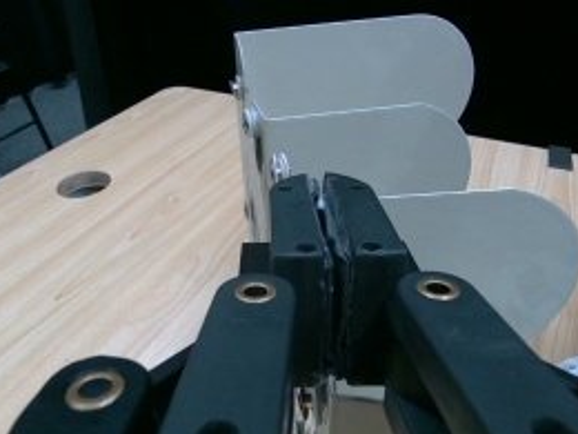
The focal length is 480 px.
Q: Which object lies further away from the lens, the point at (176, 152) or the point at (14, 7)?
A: the point at (14, 7)
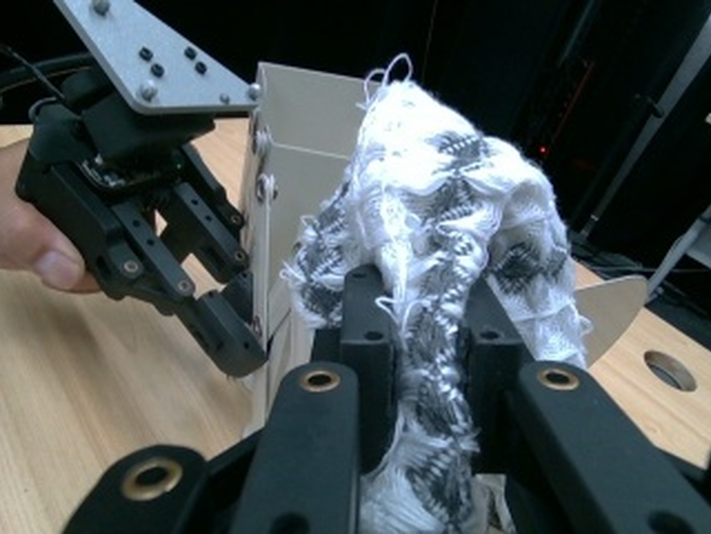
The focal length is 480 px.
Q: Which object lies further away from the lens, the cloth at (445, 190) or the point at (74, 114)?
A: the point at (74, 114)
